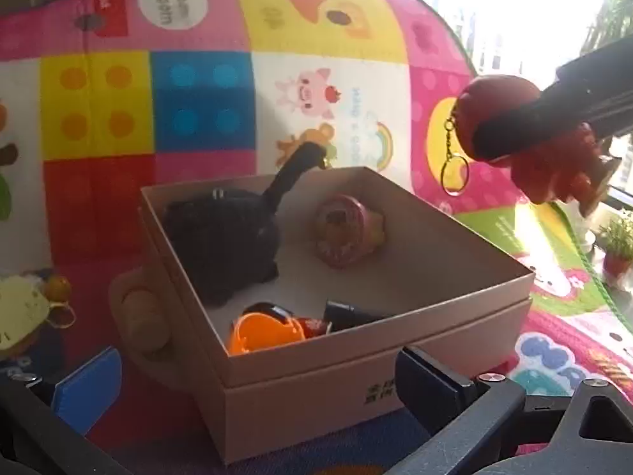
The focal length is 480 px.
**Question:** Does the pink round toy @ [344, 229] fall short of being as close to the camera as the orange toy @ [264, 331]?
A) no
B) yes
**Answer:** B

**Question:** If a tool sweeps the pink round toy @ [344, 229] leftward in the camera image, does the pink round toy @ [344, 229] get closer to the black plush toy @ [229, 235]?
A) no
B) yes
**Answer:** B

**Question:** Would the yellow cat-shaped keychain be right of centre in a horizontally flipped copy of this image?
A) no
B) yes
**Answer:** B

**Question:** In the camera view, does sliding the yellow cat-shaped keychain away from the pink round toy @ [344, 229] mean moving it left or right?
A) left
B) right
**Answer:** A

